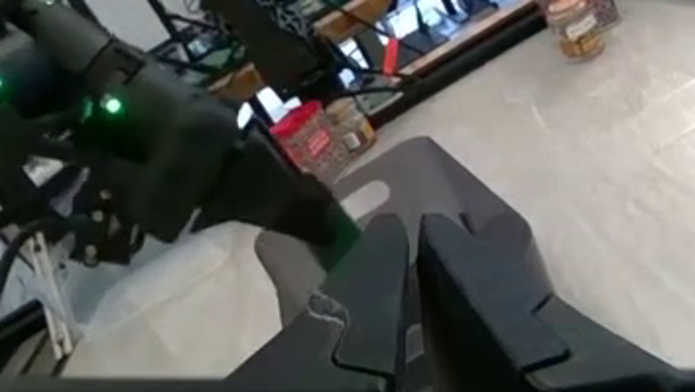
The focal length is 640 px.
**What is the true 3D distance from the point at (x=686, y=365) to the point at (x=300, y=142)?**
Best guess: 0.479 metres.

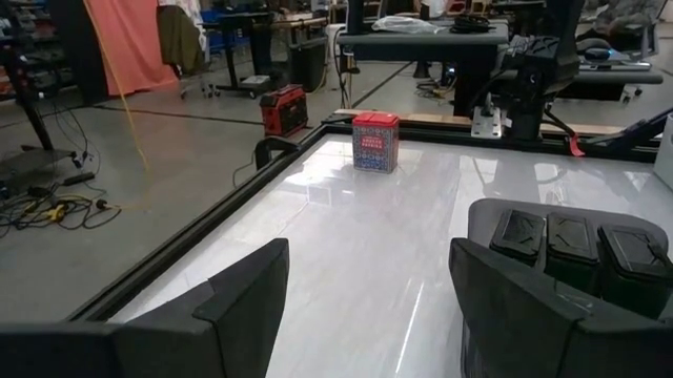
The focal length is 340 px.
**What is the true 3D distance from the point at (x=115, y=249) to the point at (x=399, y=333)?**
Best guess: 1.924 metres.

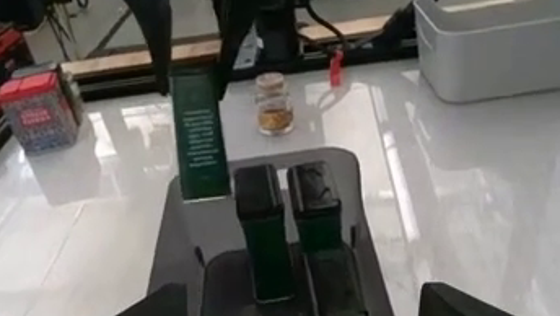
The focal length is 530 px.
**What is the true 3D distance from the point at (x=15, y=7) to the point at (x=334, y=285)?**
Best guess: 4.005 metres.

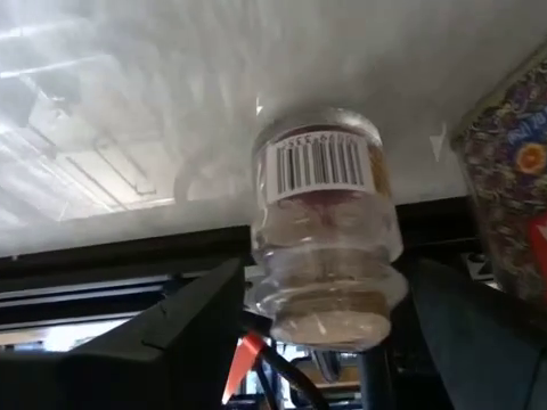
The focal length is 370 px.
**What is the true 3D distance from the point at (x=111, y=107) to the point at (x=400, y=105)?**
Best guess: 0.083 metres.

